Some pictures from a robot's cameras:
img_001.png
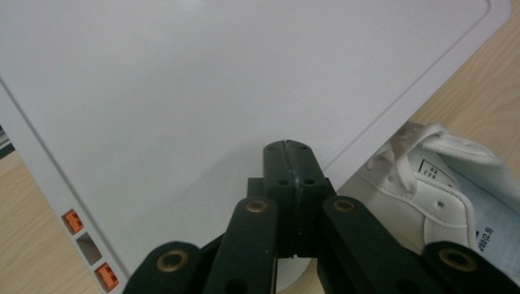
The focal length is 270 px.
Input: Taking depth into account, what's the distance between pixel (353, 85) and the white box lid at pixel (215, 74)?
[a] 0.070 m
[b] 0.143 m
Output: a
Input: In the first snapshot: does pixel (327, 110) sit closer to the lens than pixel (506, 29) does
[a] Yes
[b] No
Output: a
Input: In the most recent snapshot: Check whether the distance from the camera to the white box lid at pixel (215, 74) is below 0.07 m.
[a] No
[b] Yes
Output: a
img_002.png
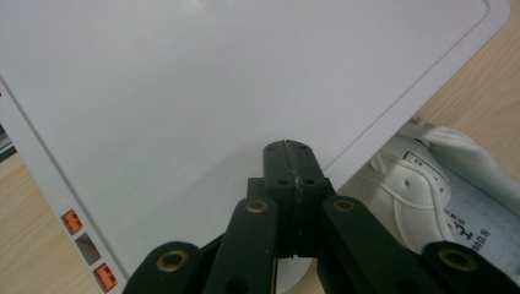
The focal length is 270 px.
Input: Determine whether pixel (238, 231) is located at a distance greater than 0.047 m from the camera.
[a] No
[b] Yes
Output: b
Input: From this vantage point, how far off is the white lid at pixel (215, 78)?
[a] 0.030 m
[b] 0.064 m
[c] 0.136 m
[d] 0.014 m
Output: c
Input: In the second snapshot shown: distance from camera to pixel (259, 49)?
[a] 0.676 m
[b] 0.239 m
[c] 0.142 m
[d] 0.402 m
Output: c
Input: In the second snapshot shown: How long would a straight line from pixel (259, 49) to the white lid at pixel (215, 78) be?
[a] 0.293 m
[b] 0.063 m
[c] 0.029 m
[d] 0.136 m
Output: c
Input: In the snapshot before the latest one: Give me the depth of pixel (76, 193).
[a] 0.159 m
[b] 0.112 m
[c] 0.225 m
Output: b
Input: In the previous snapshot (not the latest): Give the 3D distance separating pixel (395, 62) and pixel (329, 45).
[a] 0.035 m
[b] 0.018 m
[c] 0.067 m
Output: a
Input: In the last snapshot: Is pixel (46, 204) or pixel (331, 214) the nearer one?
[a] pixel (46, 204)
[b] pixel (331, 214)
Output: b
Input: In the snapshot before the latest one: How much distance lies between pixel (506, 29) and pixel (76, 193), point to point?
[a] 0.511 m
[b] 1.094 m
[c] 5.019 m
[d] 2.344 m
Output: a
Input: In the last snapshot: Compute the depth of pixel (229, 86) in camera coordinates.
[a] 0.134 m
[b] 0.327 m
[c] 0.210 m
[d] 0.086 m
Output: a
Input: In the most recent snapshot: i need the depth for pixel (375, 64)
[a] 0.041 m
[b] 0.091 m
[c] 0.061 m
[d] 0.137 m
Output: d
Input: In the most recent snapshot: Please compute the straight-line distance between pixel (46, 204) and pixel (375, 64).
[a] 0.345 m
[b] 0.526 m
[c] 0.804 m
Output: a
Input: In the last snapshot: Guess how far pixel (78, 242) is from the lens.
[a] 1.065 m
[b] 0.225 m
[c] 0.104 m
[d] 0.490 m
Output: c
